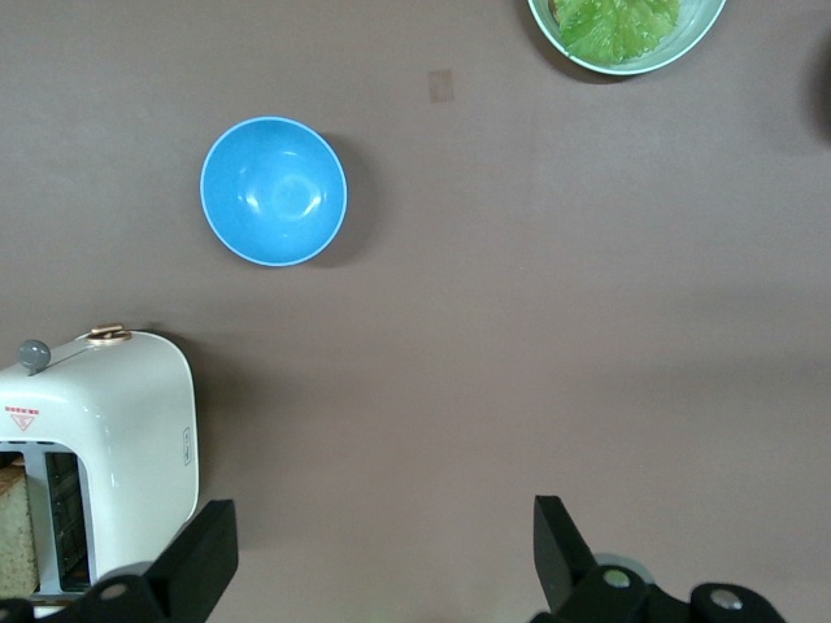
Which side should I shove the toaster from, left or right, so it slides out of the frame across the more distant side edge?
left
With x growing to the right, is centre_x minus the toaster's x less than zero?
no
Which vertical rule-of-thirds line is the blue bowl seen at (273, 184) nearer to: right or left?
left
